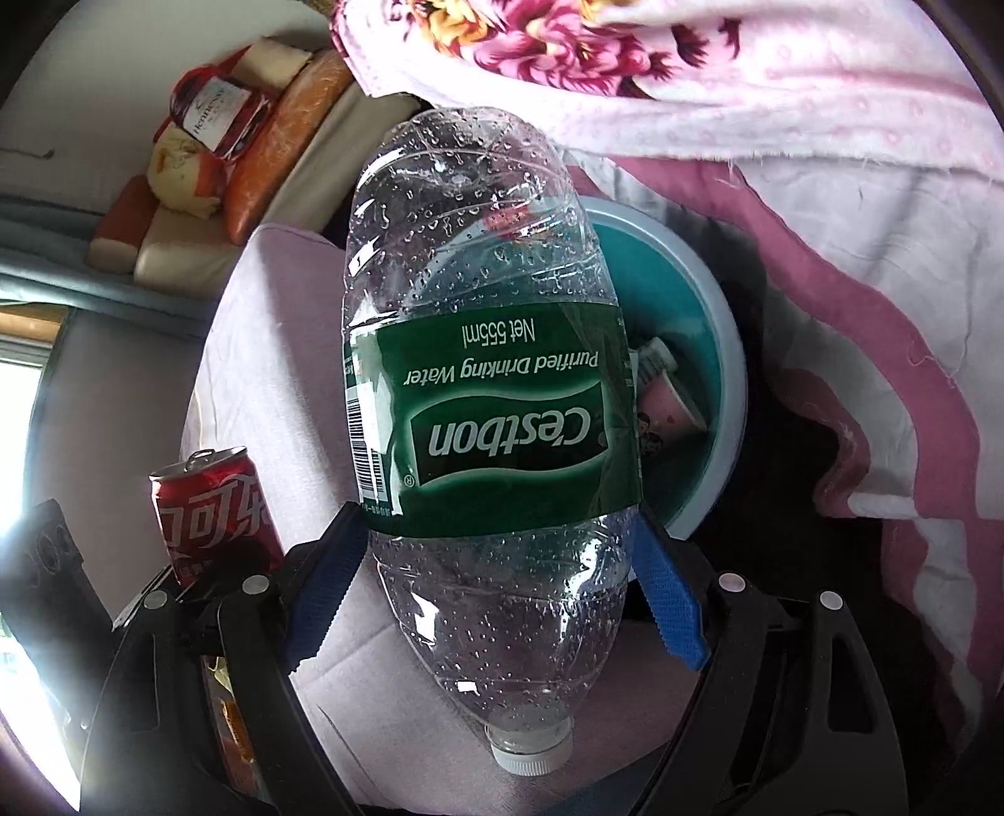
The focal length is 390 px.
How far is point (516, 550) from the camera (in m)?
0.089
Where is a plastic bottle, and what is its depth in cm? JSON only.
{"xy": [489, 395], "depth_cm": 8.8}
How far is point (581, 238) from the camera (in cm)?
10.1
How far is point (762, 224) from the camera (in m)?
0.145
